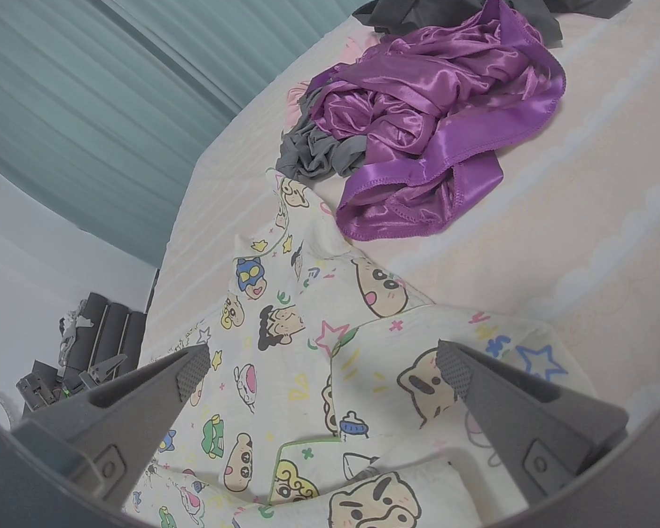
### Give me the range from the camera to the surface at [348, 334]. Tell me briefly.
The range from the camera to the surface at [348, 334] is 15.6 centimetres.

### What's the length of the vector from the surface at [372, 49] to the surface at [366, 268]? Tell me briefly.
The distance from the surface at [372, 49] to the surface at [366, 268] is 27.4 centimetres.

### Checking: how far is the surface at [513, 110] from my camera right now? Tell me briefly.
In this image, the depth of the surface at [513, 110] is roughly 14.2 centimetres.

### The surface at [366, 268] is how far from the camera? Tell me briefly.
Seen from the camera, the surface at [366, 268] lies at a depth of 17.1 centimetres.

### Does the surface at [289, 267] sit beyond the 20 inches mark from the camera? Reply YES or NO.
NO.

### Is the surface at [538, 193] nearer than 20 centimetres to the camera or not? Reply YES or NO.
YES.

